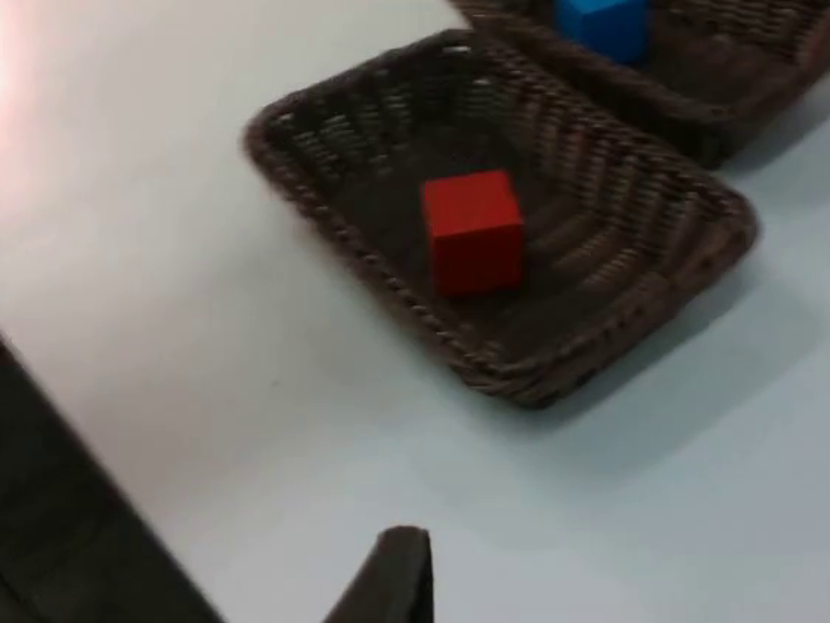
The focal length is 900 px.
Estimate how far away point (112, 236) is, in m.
0.601
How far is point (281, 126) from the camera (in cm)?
58.2
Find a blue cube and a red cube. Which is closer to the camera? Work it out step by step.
Blue cube: pixel (601, 8), depth ≈ 63.2 cm
Red cube: pixel (473, 228), depth ≈ 49.6 cm
Depths: 49.6 < 63.2
Closer: red cube
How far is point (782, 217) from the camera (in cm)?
57.8
